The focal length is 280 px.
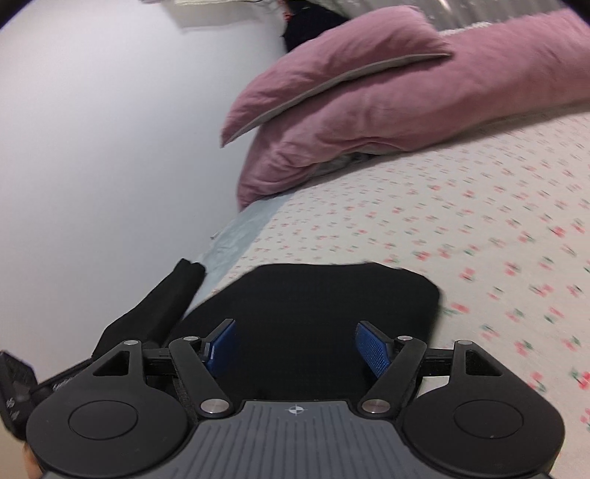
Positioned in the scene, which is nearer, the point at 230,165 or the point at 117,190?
the point at 117,190

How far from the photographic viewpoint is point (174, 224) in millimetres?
1260

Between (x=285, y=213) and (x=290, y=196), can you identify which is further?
(x=290, y=196)

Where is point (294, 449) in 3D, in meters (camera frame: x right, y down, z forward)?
(0.000, 0.040, 0.041)

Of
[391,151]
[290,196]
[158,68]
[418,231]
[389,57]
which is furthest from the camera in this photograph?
[158,68]

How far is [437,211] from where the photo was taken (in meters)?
0.317

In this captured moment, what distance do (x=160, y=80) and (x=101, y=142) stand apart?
20.32 inches

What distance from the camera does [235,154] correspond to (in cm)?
153.2

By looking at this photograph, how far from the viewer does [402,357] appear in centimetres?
7.6

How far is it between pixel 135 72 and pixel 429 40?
1469 millimetres

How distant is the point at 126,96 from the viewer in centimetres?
111.2

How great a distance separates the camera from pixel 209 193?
140.6cm

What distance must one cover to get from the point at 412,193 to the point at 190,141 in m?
1.298

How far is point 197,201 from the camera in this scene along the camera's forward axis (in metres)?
1.354

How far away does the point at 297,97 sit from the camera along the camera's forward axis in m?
0.604

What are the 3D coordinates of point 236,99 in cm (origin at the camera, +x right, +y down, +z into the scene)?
(-16.6, -40.3, 70.8)

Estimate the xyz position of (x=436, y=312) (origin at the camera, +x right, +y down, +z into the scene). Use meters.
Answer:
(0.112, 0.056, 0.190)

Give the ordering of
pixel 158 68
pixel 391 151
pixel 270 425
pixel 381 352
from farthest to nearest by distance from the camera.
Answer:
pixel 158 68 → pixel 391 151 → pixel 381 352 → pixel 270 425

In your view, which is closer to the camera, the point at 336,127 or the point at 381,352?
the point at 381,352

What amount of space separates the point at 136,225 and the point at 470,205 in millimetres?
1271

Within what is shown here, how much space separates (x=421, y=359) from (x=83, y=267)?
129.7 centimetres

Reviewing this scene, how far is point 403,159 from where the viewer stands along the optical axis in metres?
0.506

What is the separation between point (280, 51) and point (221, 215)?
1.552 meters
